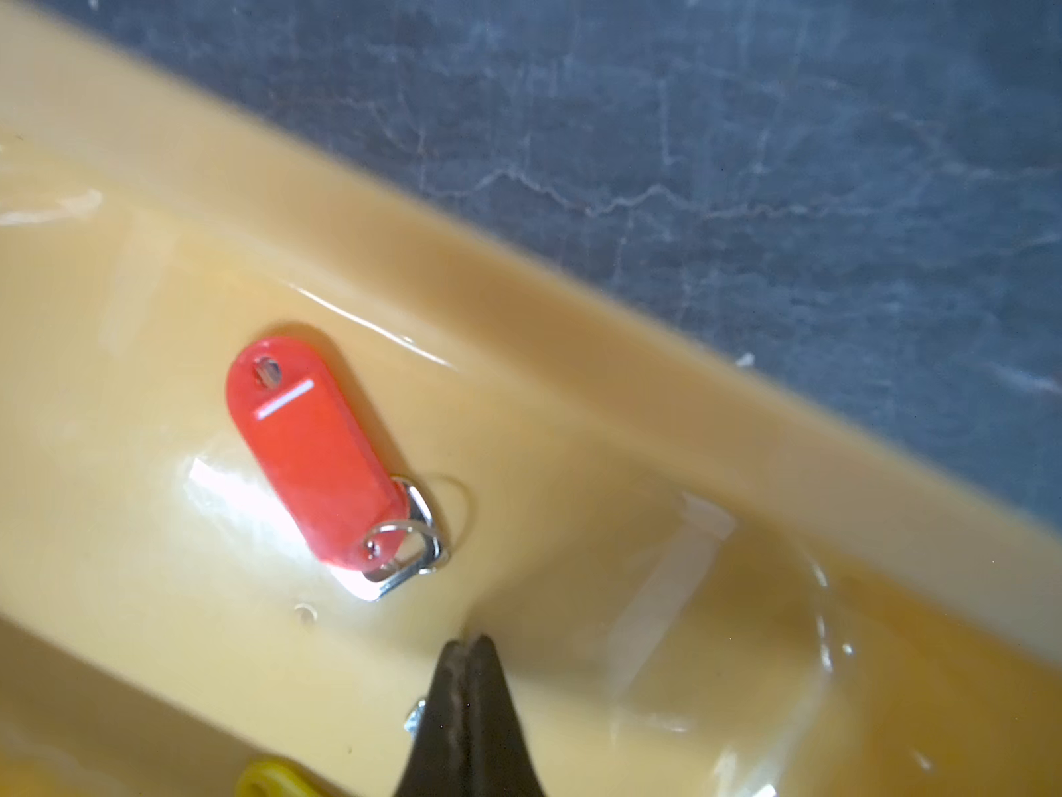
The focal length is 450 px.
Q1. Measure the width of the red-tagged key from the image. (in millimeters) Use a full sentence.
A1. For the red-tagged key, the width is 22 millimeters.

Q2. Give me the longest visible dimension of the red-tagged key. (in millimeters) Use a full sentence.
A2. The true length of the red-tagged key, not its pixel size, is 49 millimeters.

Q3. Guess how far the red-tagged key is from the lens. (in millimeters) Use a full sentence.
A3. Along the camera's viewing axis, the red-tagged key is 91 millimeters out.

